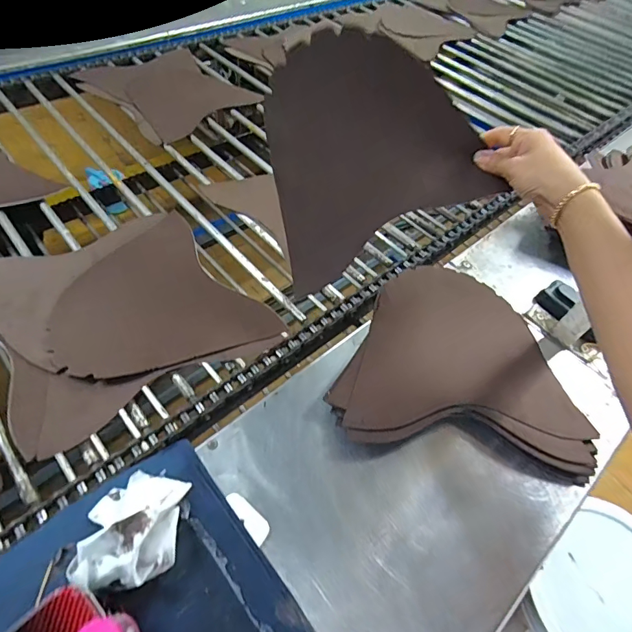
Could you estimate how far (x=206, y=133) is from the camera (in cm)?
82.4

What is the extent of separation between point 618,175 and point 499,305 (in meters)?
0.34

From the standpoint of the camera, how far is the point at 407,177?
1.569 feet

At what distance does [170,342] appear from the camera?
0.51 meters

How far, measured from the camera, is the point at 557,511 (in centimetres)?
42.1

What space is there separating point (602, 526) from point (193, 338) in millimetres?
799

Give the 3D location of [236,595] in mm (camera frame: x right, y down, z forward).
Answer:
(-67, 235, 352)

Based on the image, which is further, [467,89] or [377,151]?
[467,89]

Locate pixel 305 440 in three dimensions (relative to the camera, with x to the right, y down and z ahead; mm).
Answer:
(-11, 132, 442)

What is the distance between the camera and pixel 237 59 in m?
1.00

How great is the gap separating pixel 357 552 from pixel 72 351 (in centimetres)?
37.9

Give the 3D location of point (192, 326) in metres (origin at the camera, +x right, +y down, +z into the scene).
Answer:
(-0.157, 0.014, 0.530)

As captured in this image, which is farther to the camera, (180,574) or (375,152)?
(375,152)

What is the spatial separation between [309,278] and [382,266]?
0.16 meters

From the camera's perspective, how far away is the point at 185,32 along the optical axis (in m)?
1.05

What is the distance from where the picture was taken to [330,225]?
0.50 m

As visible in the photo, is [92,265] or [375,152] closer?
[375,152]

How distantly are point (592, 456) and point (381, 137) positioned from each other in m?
0.41

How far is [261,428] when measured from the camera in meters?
0.45

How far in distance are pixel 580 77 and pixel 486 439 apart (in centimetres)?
114.4

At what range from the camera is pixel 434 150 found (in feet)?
1.52

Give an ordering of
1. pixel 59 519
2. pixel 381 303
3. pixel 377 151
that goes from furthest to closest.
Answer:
pixel 381 303, pixel 377 151, pixel 59 519

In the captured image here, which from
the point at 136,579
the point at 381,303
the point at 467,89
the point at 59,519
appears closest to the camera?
the point at 136,579
